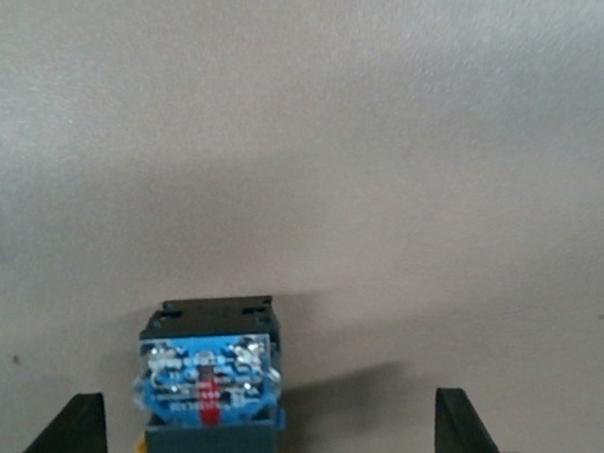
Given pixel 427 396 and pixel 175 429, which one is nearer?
pixel 175 429

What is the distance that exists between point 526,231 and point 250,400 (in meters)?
0.093

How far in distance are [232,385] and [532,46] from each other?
4.85 inches

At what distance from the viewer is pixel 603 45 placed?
0.507 feet

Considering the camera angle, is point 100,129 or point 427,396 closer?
point 100,129

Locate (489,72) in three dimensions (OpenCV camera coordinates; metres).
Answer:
(0.053, -0.044, 0.155)

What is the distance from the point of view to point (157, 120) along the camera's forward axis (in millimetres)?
154

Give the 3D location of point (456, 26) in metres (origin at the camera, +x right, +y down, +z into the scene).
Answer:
(0.043, -0.056, 0.152)

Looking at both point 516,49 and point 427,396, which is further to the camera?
point 427,396

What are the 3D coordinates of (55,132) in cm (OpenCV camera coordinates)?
(-6.8, -2.6, 15.3)

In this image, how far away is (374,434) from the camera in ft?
0.583

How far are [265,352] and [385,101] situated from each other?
0.075 m

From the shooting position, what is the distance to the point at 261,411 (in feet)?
0.479

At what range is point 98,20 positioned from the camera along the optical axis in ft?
0.484

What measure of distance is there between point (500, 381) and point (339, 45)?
113 mm

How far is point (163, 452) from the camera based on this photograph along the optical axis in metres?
0.145

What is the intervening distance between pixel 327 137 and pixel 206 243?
0.046m

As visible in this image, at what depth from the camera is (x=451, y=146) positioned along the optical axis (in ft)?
0.521

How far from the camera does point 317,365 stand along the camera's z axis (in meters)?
0.172

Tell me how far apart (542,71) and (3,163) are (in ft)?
0.505

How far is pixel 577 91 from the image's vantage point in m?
0.157
